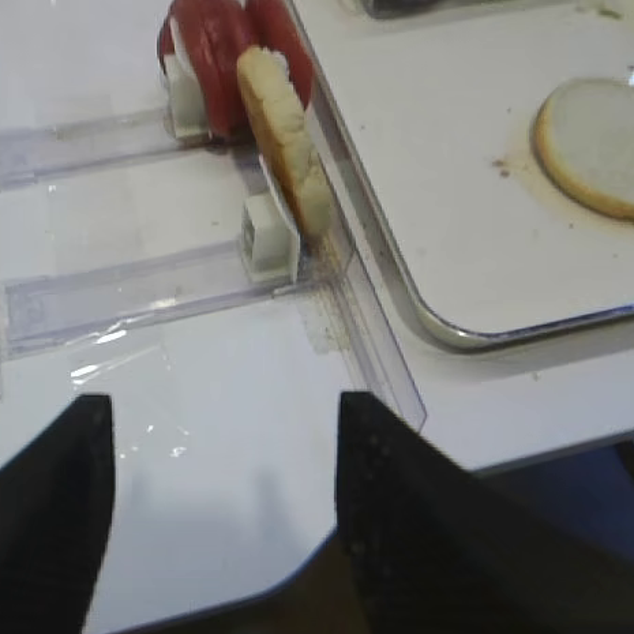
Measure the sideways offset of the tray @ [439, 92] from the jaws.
12.9 centimetres to the right
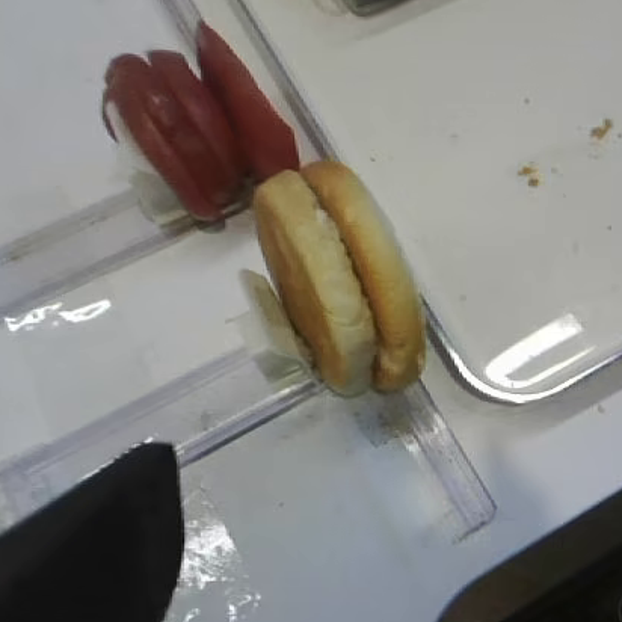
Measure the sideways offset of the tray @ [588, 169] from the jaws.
8.3 centimetres to the right
